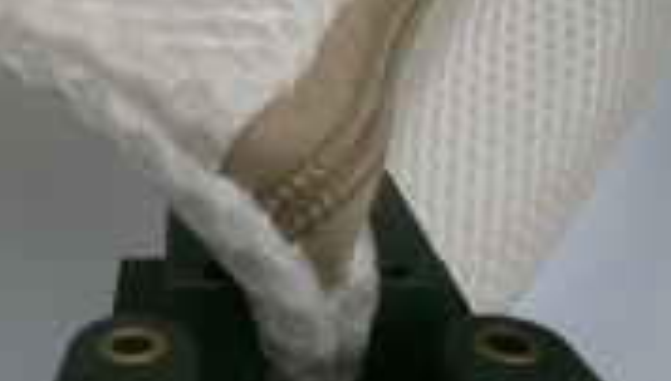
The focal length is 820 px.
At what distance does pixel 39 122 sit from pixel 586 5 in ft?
0.340

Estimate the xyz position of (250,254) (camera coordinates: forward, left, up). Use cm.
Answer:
(7.4, 0.8, -0.6)

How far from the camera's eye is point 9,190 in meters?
0.134

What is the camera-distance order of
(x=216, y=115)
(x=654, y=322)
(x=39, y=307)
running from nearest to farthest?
(x=216, y=115), (x=39, y=307), (x=654, y=322)

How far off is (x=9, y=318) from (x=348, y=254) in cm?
7.1

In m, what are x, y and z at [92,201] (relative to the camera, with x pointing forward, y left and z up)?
(0.134, 0.041, -0.002)

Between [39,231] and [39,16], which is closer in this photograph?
[39,16]

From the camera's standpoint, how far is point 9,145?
138 mm

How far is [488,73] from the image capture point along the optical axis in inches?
5.88

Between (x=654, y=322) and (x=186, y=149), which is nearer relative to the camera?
(x=186, y=149)

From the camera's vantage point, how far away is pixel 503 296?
0.135 m

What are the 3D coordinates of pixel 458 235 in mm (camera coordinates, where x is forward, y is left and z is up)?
(130, -18, -7)

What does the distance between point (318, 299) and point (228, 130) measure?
18 millimetres

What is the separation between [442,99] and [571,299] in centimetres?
5.4

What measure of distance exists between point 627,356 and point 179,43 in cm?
12.7

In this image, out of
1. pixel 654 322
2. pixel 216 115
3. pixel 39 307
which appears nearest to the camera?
pixel 216 115

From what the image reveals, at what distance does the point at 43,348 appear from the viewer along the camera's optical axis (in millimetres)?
123

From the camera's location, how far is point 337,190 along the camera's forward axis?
0.077 meters

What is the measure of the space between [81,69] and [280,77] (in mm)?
19

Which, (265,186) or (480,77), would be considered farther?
(480,77)

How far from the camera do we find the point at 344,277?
0.077m

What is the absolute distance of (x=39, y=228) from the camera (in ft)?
0.436

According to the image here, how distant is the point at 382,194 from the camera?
91mm
